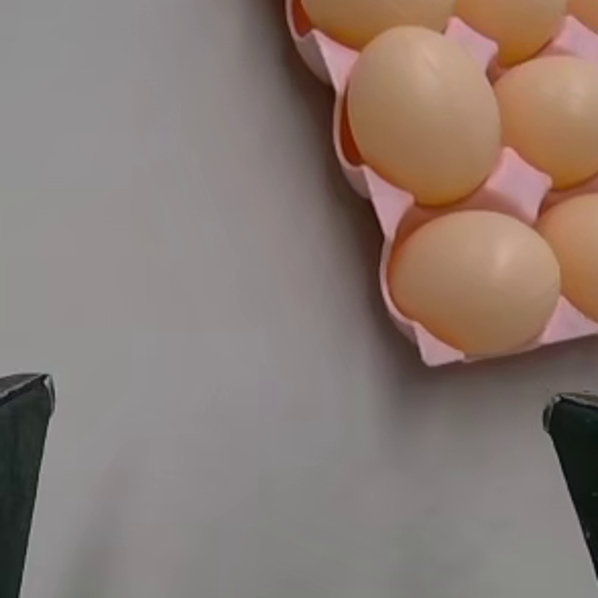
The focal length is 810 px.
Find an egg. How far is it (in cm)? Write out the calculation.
Position in the image: (472, 277)
Edge pixels: (408, 239), (547, 319)
Span in pixels = √((547 - 408)² + (319 - 239)²) = 160 px
True span ≈ 4.2 cm
Distance = focal length · true span / span in pixels = 810 · 4.2 / 160 = 21.3 cm
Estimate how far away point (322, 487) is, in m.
0.208
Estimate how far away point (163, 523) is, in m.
0.194
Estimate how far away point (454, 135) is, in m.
0.213
